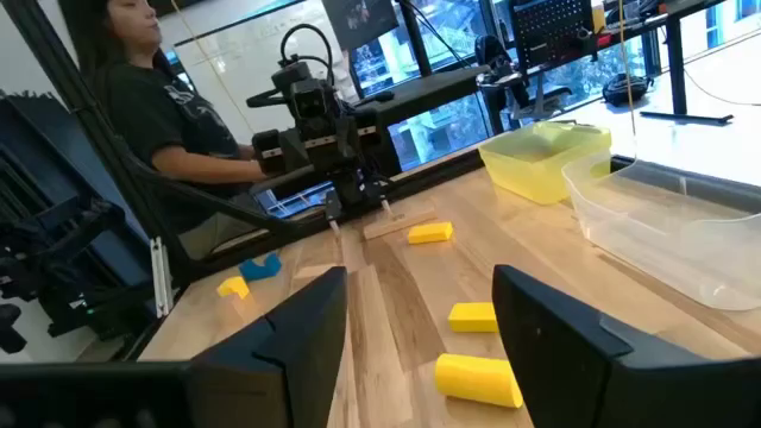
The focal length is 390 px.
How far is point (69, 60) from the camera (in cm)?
62.2
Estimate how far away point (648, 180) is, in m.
0.49
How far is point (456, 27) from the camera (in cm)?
282.8
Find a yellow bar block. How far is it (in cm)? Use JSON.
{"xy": [434, 232], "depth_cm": 55.0}
